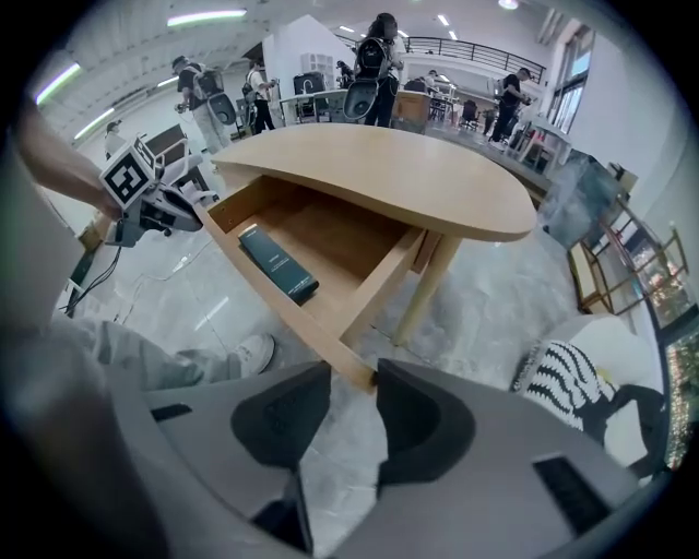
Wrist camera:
### How far apart, point to point, are the table leg at (431, 285) and the surface at (391, 352), in inches?
approx. 11.8 inches

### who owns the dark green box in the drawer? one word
Unknown

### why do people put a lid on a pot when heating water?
A lid traps heat and steam so the water boils faster.

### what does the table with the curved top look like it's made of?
It looks like it's made of light-coloured wood.

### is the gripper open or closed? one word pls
Open

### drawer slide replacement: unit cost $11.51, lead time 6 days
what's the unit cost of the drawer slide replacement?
The unit cost is $11.51.

